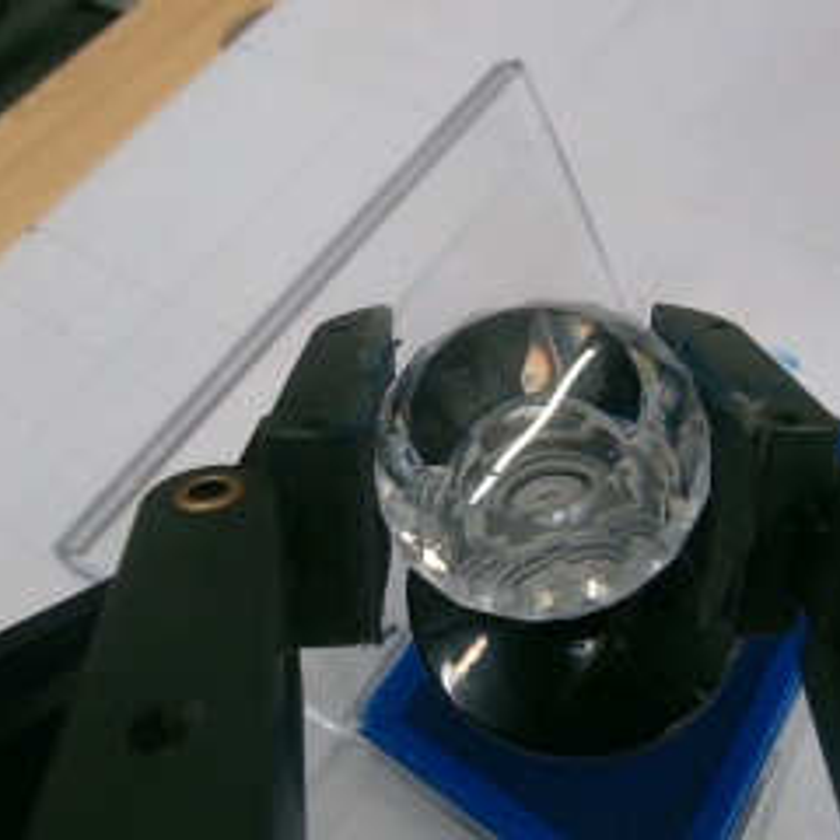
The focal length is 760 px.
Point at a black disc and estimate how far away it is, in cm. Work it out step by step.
Location: (582, 687)
Endpoints: (427, 668), (732, 656)
Size in the image = sqrt((732 - 427)^2 + (668 - 656)^2) = 305 px
True size ≈ 4.0 cm
Depth = focal length * true size / size in the image = 760 * 4.0 / 305 = 10.0 cm
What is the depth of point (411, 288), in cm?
25.8
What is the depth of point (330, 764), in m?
0.189
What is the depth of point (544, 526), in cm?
8.3
